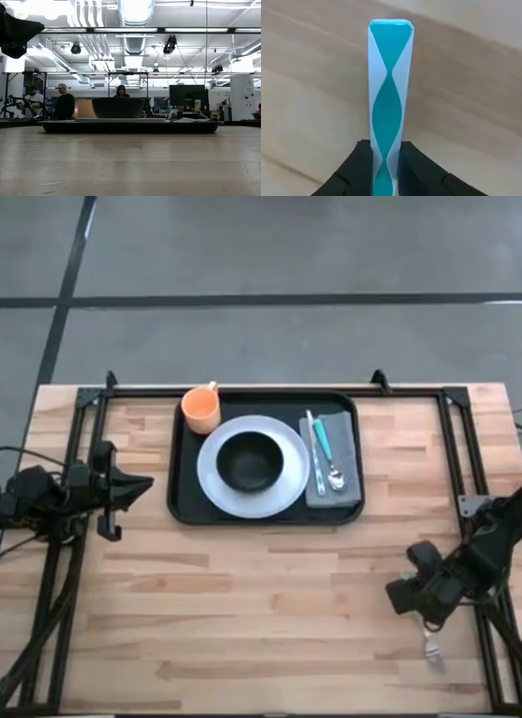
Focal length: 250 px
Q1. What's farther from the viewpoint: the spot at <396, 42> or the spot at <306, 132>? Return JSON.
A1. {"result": "spot at <306, 132>"}

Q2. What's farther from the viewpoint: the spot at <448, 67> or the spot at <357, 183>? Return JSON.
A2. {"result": "spot at <448, 67>"}

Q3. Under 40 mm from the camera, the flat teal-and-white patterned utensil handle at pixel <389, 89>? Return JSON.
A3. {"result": false}

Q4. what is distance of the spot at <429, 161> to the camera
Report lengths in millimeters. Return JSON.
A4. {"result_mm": 85}

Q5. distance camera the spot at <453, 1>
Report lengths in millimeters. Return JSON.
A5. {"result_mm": 95}

